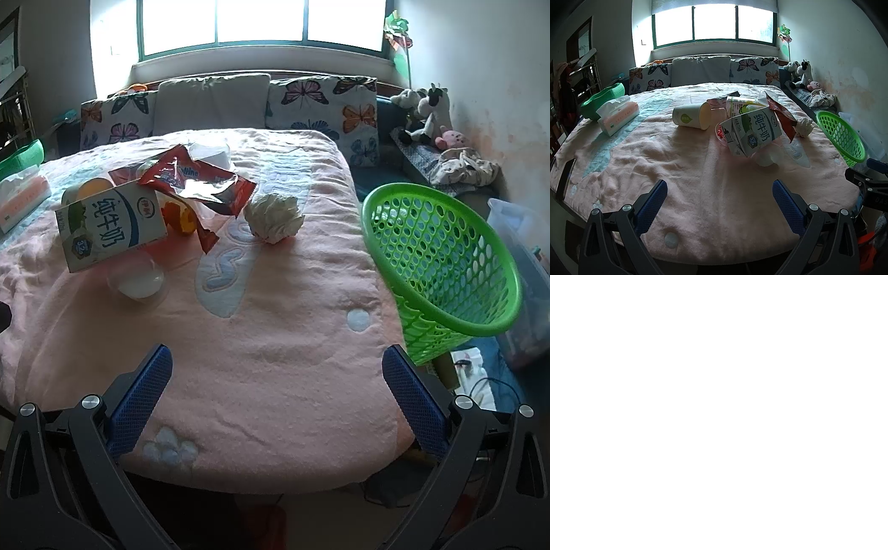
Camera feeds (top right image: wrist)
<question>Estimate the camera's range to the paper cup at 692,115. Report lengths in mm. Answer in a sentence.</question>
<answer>From the viewpoint of this photo, the paper cup at 692,115 is 282 mm away.</answer>
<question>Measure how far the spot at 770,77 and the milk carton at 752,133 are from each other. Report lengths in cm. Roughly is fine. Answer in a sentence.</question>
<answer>Going straight from the spot at 770,77 to the milk carton at 752,133 covers 125 cm.</answer>
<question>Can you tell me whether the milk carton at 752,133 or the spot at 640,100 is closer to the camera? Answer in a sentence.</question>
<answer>In the comparison between the milk carton at 752,133 and the spot at 640,100, the closer to the camera is the milk carton at 752,133.</answer>
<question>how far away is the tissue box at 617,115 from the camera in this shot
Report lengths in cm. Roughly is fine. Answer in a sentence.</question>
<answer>The camera is separated from the tissue box at 617,115 by 33 cm.</answer>
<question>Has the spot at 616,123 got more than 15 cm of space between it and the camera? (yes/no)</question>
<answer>yes</answer>
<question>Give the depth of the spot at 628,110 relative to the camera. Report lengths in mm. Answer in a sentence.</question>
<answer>Along the camera's viewing axis, the spot at 628,110 is 369 mm out.</answer>
